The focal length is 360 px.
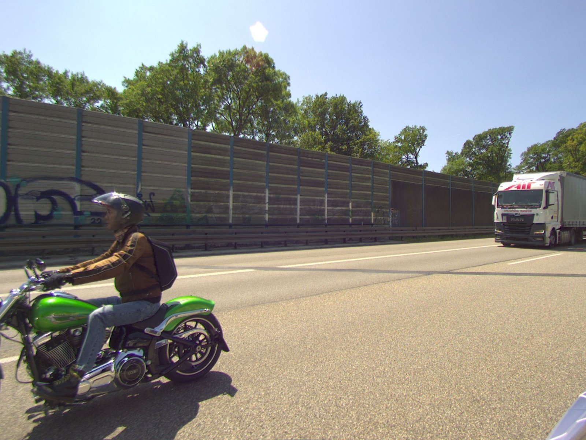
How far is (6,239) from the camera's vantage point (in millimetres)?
10448

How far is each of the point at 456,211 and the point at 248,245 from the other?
64.7 feet

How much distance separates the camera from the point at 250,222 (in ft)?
56.3

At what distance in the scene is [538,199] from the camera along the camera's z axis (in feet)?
65.3

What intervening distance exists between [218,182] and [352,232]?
7.52 m

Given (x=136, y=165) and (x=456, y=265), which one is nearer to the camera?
(x=456, y=265)

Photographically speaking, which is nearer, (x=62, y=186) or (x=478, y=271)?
(x=478, y=271)

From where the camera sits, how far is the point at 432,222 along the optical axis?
26955mm

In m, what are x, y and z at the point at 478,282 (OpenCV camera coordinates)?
(4.36, 1.42, 8.48)

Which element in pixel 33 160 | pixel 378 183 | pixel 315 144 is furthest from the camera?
pixel 315 144

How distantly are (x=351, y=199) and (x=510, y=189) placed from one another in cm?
853

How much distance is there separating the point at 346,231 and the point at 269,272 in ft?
40.2

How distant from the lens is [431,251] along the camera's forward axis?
16099 mm

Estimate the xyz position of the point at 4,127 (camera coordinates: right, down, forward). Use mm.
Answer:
(-9063, -2801, 11587)

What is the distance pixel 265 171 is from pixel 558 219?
15462mm

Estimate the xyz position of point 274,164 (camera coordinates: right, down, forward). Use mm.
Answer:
(-911, -2640, 18050)

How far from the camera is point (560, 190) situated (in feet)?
62.7

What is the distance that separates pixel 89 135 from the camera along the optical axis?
42.9 ft

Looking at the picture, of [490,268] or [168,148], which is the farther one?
[168,148]

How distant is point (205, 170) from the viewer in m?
15.8

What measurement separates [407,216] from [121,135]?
18.5 m

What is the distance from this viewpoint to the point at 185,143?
50.1 ft

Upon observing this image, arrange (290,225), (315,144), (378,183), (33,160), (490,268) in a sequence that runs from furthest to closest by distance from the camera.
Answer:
(315,144)
(378,183)
(290,225)
(33,160)
(490,268)
